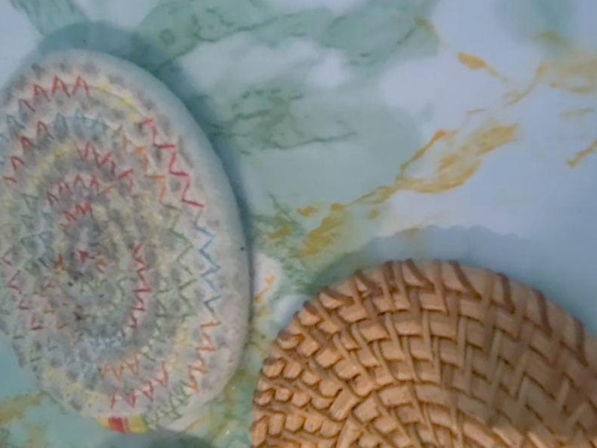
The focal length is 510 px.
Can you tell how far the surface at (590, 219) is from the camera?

9.1 centimeters

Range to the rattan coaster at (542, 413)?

9.4 centimeters

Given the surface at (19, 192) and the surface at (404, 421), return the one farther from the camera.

the surface at (19, 192)

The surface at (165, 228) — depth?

14.4 centimeters

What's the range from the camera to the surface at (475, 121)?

10.2 centimeters

